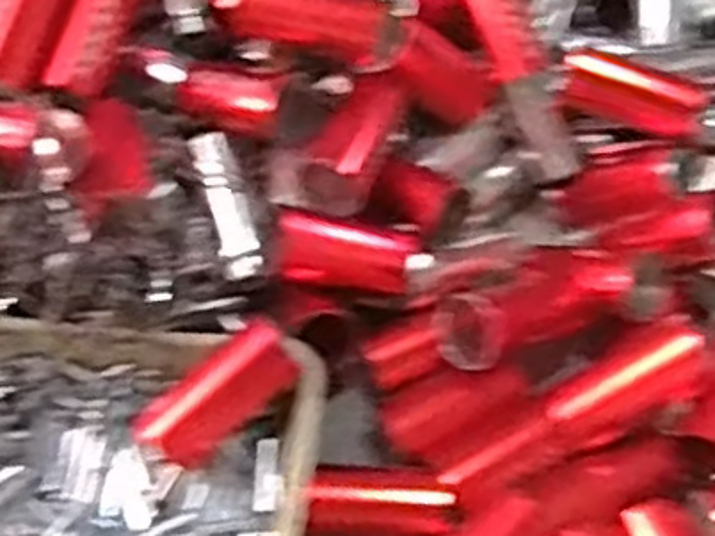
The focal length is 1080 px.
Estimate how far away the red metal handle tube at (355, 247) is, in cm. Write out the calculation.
Edges: (275, 225), (422, 255)
Actual span ≈ 6.3 cm
Span in pixels = sqrt((422 - 275)^2 + (255 - 225)^2) = 150 px
Depth = focal length * actual span / span in pixels = 1080 * 6.3 / 150 = 45.4 cm
